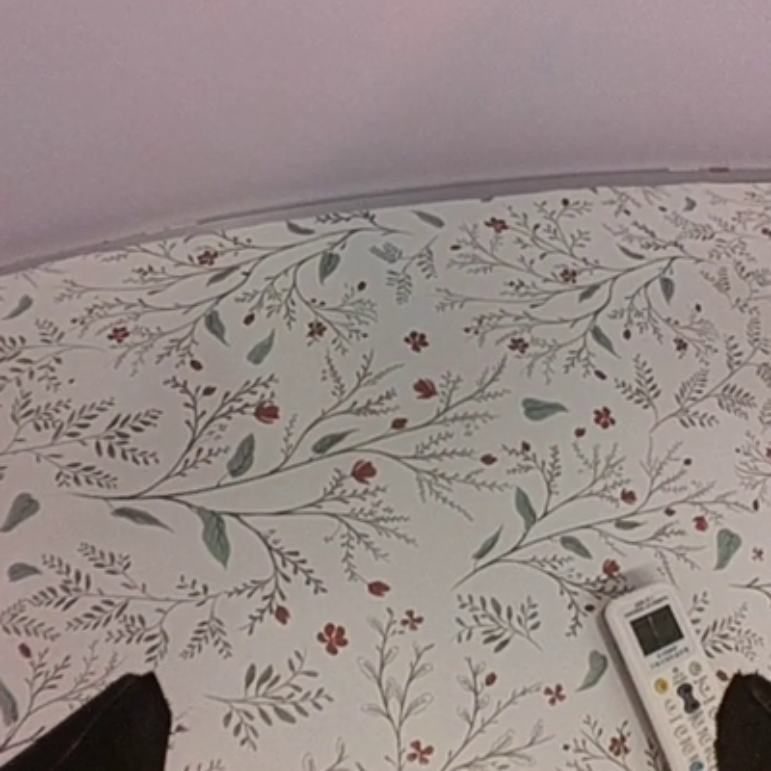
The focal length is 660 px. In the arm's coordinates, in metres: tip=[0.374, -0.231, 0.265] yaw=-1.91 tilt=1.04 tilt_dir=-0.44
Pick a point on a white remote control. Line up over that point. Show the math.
White remote control: at (673, 679)
Where the gripper would land: (356, 761)
Offset right in the image: about 0.174 m
Offset up in the image: about 0.041 m
Image right, in the arm's axes = (cos(yaw), sin(yaw)) = (cos(-1.91), sin(-1.91)) = (-0.333, -0.943)
Image up, in the arm's axes = (-sin(yaw), cos(yaw)) = (0.943, -0.333)
Move = offset right * image right + offset up * image up = 0.174 * (-0.333, -0.943) + 0.041 * (0.943, -0.333) = (-0.019, -0.178) m
Target = tip + move = (0.374, -0.231) + (-0.019, -0.178) = (0.355, -0.409) m
Distance to move = sqrt((-0.019)^2 + (-0.178)^2) = 0.179 m
Lined up before the move (within 0.02 m)? 0.179 >= 0.02, so no
